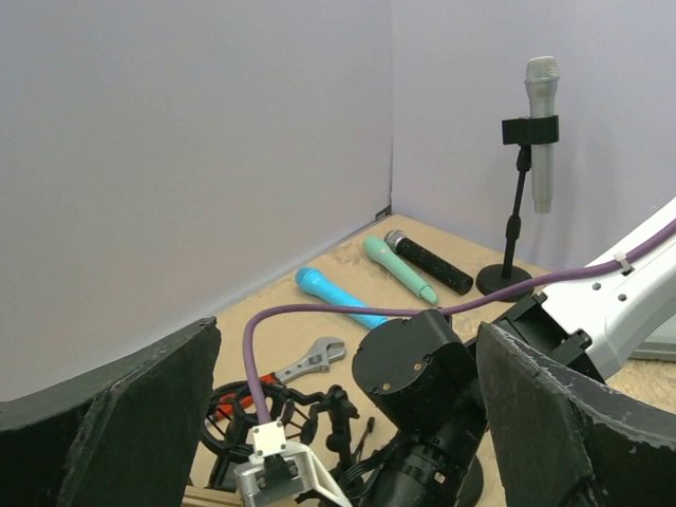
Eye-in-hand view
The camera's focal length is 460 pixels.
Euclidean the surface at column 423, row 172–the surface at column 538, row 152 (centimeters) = 40.6
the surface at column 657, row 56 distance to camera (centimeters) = 64.2
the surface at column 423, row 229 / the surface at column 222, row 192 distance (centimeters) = 47.7
